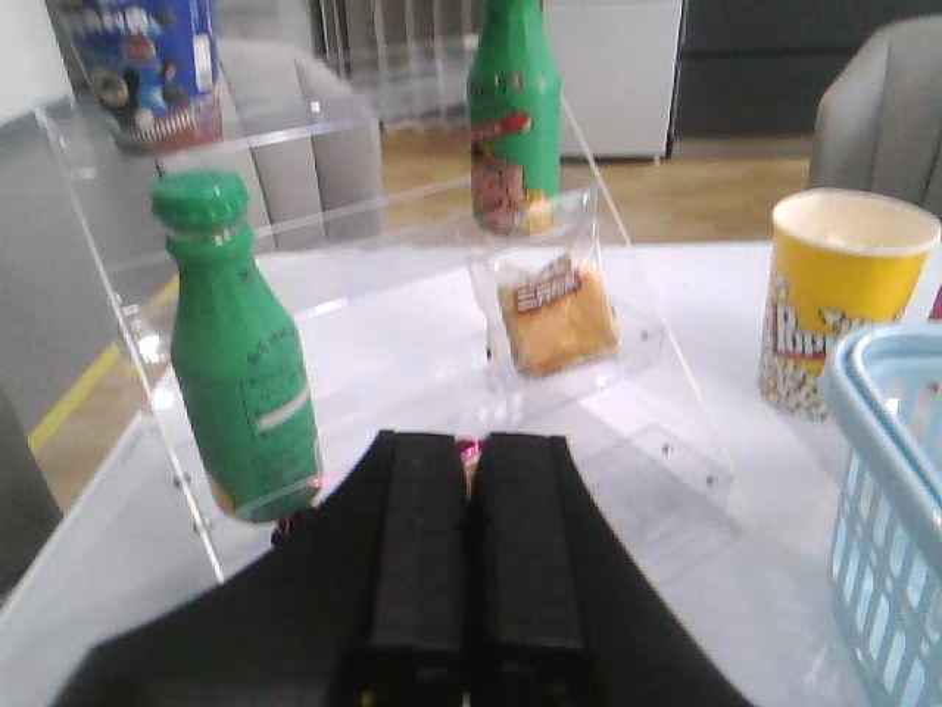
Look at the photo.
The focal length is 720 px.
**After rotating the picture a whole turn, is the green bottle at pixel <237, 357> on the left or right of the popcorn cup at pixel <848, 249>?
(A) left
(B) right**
A

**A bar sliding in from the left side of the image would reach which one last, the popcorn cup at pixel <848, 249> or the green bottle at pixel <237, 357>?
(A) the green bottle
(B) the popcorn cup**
B

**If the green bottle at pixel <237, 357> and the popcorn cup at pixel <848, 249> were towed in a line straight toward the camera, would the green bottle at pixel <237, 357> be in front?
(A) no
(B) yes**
B

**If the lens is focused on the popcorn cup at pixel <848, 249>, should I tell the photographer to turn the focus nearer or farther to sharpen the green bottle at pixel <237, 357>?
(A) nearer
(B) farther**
A

